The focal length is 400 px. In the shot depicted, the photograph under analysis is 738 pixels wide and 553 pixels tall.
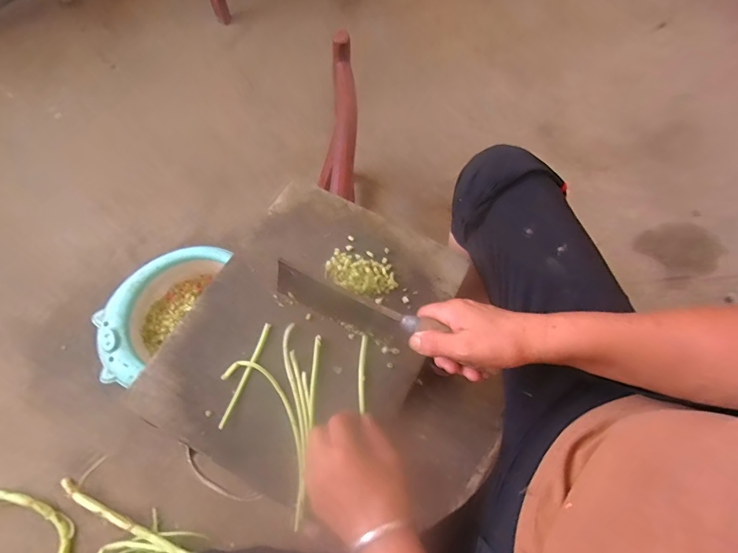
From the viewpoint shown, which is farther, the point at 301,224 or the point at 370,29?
the point at 370,29

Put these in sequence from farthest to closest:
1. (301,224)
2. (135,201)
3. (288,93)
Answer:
1. (288,93)
2. (135,201)
3. (301,224)

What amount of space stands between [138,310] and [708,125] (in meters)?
1.50

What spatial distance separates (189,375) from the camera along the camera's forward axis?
45.6 centimetres

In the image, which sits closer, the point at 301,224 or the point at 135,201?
the point at 301,224

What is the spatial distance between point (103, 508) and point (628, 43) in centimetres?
180.7

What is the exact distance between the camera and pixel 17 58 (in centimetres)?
113.2

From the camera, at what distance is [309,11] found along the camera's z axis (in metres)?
1.25

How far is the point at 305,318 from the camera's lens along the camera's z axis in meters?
0.49

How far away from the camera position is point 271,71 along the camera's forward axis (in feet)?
3.77

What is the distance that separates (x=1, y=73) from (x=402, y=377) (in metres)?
1.40

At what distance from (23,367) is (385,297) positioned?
793mm

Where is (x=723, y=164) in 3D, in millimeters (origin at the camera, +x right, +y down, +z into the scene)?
(939, -296, 1068)

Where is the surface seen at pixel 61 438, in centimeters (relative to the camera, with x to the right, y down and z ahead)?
(-58.4, 30.7, 76.6)

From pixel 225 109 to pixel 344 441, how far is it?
3.236 feet

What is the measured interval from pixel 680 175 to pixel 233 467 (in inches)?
48.88

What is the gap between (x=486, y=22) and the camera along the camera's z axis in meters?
1.21

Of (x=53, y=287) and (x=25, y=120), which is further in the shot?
(x=25, y=120)

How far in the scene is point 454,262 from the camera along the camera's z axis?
1.759 feet

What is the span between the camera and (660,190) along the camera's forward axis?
1.02m

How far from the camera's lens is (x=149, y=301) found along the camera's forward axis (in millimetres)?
839

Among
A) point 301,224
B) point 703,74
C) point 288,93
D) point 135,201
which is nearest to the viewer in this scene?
point 301,224

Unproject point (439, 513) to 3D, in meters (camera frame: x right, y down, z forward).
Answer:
(0.128, 0.430, 0.731)
